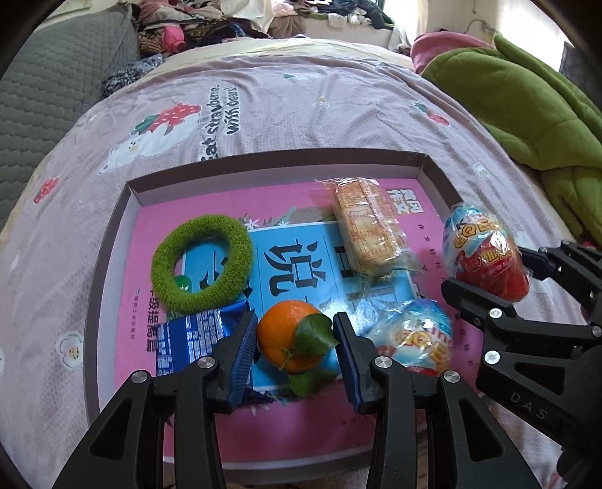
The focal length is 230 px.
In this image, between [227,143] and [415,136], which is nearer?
[227,143]

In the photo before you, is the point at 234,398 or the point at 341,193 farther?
the point at 341,193

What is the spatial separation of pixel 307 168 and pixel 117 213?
0.174 metres

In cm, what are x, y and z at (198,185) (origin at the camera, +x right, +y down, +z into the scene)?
(-8.8, -6.5, 18.6)

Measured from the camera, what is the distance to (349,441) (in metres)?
0.104

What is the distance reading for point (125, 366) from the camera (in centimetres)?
11.7

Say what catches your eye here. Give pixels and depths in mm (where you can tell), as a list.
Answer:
- shallow cardboard box lid [113, 241]: 146 mm
- fuzzy green ring [200, 263]
- blue snack packet [195, 338]: 111 mm
- wrapped biscuit pack [366, 228]: 147 mm
- green leaf [315, 334]: 93 mm

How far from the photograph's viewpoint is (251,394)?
0.109 meters

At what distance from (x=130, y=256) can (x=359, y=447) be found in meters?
0.220

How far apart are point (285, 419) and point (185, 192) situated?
0.195 m

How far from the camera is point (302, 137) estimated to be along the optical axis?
24.4cm

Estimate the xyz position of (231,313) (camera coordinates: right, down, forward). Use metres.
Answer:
(-0.036, 0.031, 0.123)

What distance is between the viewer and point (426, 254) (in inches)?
6.63

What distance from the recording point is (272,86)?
1.051 ft

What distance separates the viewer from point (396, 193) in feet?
0.652

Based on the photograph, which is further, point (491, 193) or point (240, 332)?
point (491, 193)

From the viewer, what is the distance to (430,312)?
0.340 feet

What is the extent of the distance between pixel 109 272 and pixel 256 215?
0.130 metres
